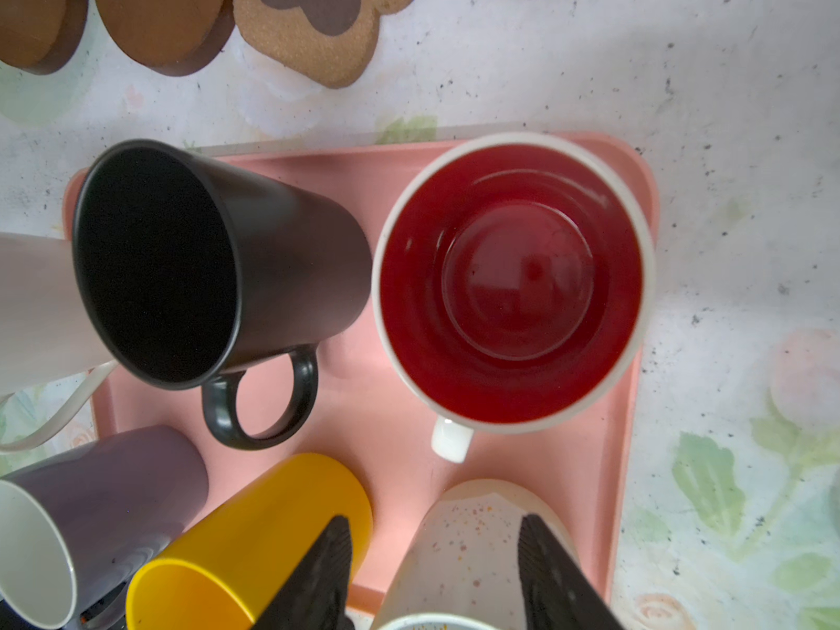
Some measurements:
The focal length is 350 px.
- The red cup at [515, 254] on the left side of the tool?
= Nope.
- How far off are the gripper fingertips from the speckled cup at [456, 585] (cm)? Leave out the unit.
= 4.7
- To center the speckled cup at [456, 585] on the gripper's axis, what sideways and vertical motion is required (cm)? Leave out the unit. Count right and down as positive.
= [0.9, 4.4]
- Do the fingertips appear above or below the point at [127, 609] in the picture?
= Above.
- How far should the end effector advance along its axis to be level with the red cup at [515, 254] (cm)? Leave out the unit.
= 10.6
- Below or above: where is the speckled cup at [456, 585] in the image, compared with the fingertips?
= Below.
